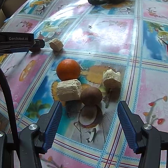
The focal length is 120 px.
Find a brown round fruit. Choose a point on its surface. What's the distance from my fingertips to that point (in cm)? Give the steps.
Where the fingertips would meet: pixel (89, 106), depth ≈ 12.9 cm
Brown round fruit: pixel (91, 96), depth ≈ 13.8 cm
Forward = object depth − fingertip depth = 13.8 − 12.9 = 0.9 cm
Right of the fingertips ≈ 0.3 cm
Down from the fingertips ≈ -1.0 cm
Total distance = √(forward² + right² + down²) = √(0.9² + 0.3² + (-1.0)²) = 1.4 cm
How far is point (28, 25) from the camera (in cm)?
34.8
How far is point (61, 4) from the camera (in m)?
0.381
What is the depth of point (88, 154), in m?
0.113
